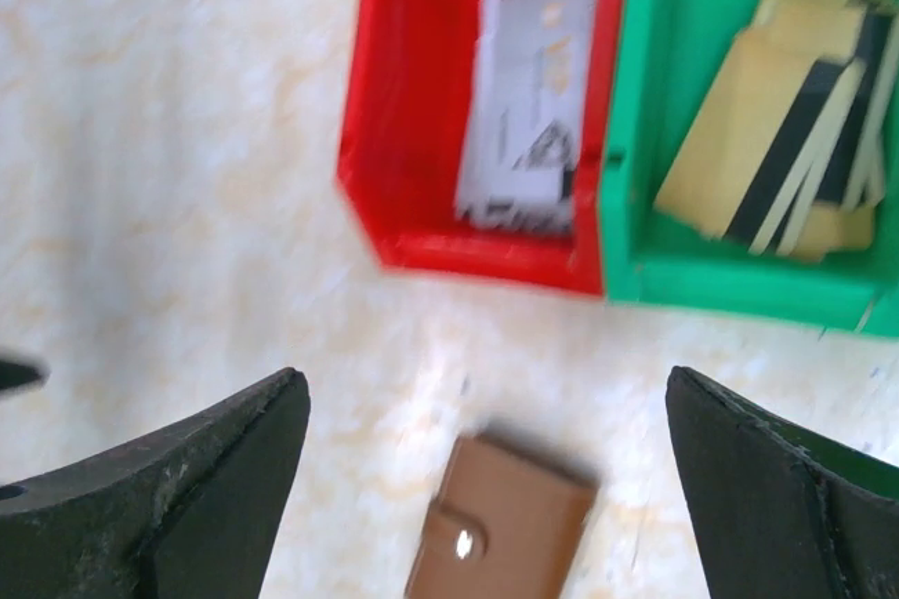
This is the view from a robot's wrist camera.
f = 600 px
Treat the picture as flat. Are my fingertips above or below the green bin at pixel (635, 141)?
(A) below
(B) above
A
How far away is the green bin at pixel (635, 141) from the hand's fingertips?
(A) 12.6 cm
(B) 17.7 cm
A
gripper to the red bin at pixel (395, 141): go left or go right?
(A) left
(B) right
A
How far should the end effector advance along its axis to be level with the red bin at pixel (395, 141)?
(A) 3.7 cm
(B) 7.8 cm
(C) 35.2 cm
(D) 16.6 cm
D
